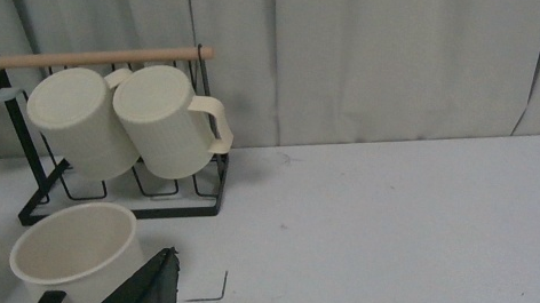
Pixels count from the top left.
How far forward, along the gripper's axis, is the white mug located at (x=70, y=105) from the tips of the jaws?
Roughly 31.3 centimeters

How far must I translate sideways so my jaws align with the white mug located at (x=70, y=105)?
23.4 centimeters left

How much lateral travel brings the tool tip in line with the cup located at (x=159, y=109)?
14.9 centimeters left

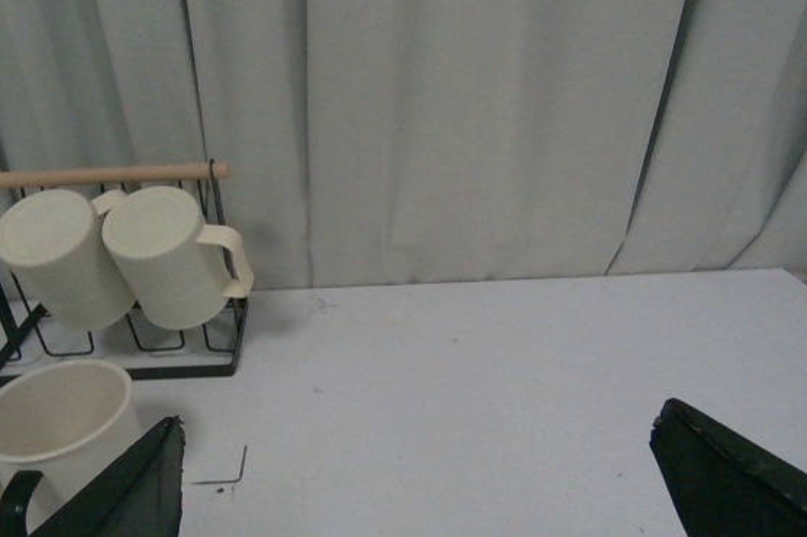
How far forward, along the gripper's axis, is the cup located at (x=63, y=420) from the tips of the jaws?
Roughly 23.7 centimeters

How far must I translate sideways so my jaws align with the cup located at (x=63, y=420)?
21.7 centimeters left

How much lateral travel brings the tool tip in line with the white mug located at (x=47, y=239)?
23.3 centimeters left

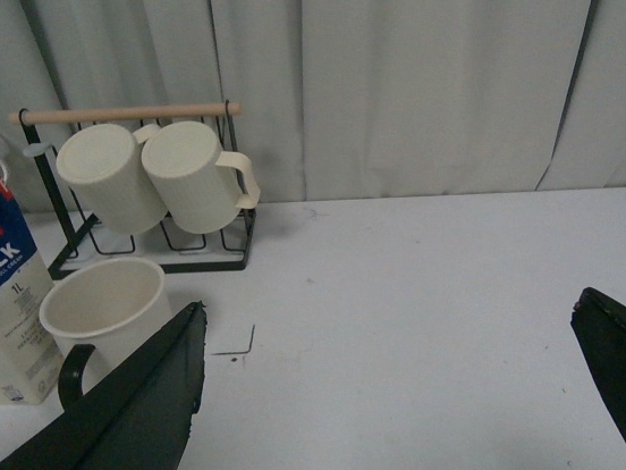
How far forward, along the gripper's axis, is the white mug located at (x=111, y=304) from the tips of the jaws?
Roughly 23.7 centimeters

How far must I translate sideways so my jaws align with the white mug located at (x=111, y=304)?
21.7 centimeters left

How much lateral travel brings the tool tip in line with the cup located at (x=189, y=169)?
14.6 centimeters left

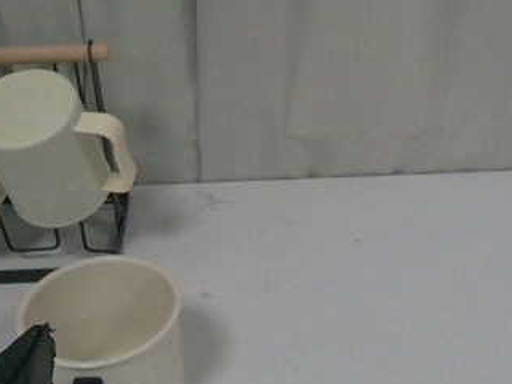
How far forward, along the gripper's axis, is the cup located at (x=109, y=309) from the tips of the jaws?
Roughly 25.6 centimeters

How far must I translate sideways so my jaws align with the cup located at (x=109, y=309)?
9.5 centimeters left

